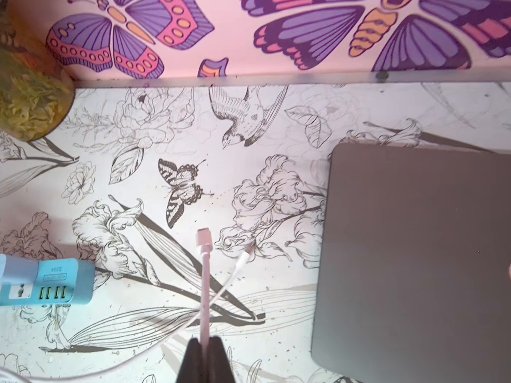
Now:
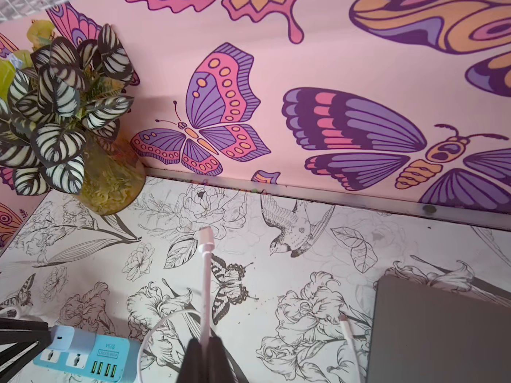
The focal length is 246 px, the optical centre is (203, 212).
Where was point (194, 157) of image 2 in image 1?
[128, 54]
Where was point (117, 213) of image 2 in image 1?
[47, 136]
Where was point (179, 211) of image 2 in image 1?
[120, 121]
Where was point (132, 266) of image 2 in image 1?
[73, 189]
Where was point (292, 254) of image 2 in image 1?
[246, 143]
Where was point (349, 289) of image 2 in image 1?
[304, 166]
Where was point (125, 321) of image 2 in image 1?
[73, 245]
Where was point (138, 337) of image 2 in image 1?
[89, 257]
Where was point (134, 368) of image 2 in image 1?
[88, 288]
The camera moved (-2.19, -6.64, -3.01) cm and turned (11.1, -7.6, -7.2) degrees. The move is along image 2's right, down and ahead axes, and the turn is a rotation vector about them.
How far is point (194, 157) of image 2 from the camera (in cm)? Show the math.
Same point in image 1: (128, 54)
Lens distortion: small, but non-square pixels can throw off triangulation
Depth ≈ 47.8 cm
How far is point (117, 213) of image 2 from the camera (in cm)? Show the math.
Same point in image 1: (47, 136)
Lens distortion: small, but non-square pixels can throw off triangulation
Depth ≈ 50.4 cm
